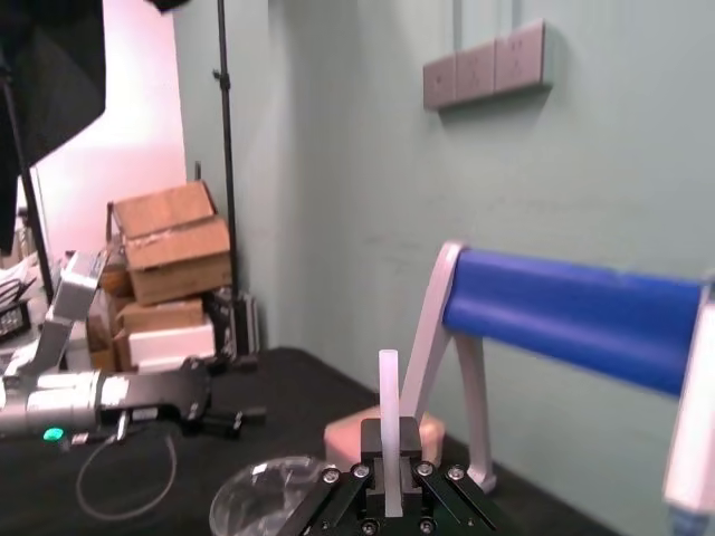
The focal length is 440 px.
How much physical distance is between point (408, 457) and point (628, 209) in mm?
614

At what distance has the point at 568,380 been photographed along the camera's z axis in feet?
2.39

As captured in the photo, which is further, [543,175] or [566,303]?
[543,175]

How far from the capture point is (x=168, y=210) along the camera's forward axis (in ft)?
5.79

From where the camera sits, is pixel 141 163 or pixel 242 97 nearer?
pixel 242 97

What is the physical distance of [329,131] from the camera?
1.24m

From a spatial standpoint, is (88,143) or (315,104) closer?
(315,104)

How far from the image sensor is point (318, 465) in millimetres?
339

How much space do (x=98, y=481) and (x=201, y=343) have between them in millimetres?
1298

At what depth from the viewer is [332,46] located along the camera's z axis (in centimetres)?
117.0

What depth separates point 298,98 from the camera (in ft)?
4.44

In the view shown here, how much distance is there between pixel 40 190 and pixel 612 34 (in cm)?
255.7

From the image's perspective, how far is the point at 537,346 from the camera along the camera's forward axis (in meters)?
0.32

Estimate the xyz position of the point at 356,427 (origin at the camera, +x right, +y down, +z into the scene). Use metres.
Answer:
(-0.006, 0.176, 0.509)

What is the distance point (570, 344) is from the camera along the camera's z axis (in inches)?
11.84

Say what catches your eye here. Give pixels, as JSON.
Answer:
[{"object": "rod", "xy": [388, 408]}]

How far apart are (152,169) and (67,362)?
1.61m

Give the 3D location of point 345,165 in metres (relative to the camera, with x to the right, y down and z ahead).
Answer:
(-0.044, -0.296, 1.192)
